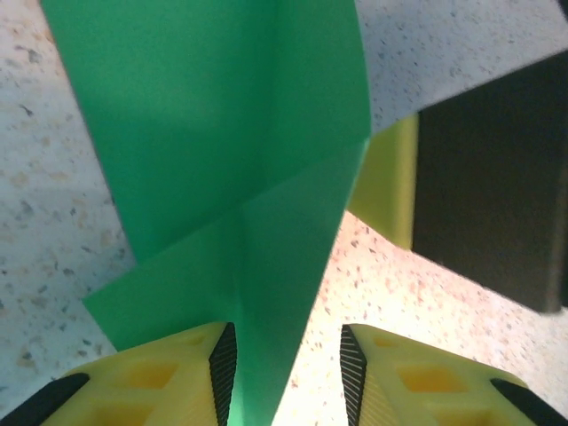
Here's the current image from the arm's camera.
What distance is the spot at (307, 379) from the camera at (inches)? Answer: 5.6 inches
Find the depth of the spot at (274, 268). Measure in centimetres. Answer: 11.1 centimetres
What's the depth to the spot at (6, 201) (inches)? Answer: 3.6 inches
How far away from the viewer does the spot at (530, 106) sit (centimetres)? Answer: 7.4 centimetres
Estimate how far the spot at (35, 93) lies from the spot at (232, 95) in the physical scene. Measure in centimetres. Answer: 5.9 centimetres
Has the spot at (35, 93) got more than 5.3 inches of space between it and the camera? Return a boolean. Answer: false
